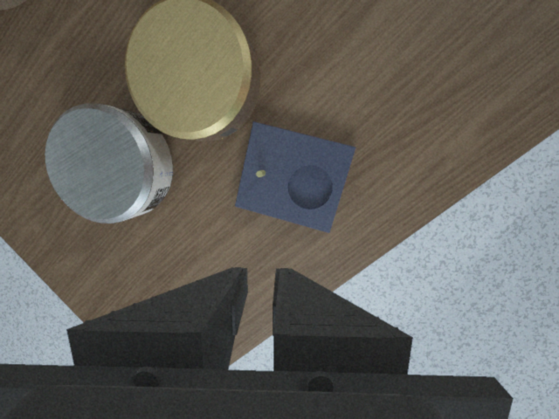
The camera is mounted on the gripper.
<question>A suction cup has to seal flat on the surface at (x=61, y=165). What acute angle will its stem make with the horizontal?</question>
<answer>approx. 90 degrees</answer>
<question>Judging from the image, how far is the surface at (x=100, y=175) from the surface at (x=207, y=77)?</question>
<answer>approx. 103 mm</answer>
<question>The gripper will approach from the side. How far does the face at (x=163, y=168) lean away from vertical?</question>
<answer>approx. 0 degrees</answer>
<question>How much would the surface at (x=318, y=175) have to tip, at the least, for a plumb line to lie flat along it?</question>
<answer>approx. 90 degrees</answer>
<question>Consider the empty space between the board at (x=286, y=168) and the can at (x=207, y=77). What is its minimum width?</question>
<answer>approx. 5 mm</answer>
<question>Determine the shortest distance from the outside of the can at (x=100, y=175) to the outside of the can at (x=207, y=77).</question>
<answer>approx. 9 mm</answer>
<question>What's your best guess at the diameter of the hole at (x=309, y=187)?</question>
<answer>approx. 32 mm</answer>
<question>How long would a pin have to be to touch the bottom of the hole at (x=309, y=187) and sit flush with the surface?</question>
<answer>approx. 5 mm</answer>
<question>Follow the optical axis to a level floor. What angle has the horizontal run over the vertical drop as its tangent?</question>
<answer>approx. 14 degrees</answer>
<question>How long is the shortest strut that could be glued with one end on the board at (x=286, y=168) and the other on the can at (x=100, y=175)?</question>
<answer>approx. 56 mm</answer>
